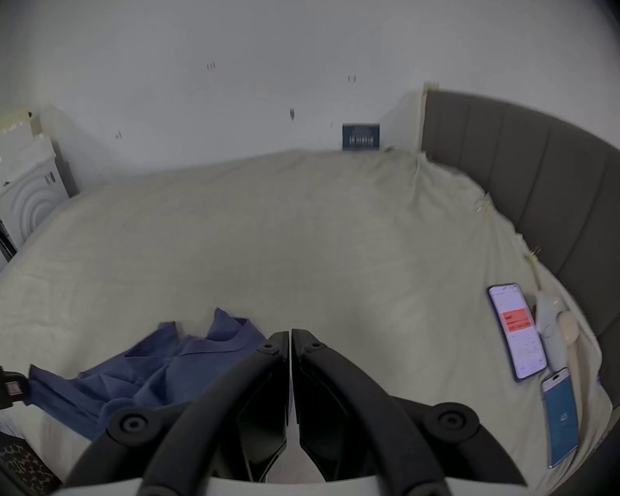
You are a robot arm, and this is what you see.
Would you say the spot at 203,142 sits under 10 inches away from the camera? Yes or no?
no
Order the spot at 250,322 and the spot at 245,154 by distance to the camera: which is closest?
the spot at 250,322
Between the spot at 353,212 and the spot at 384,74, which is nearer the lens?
the spot at 353,212
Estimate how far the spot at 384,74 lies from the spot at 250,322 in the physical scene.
41.2 inches
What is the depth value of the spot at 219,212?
20.4 inches
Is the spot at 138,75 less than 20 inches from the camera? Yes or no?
no
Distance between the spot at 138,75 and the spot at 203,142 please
21.1 inches
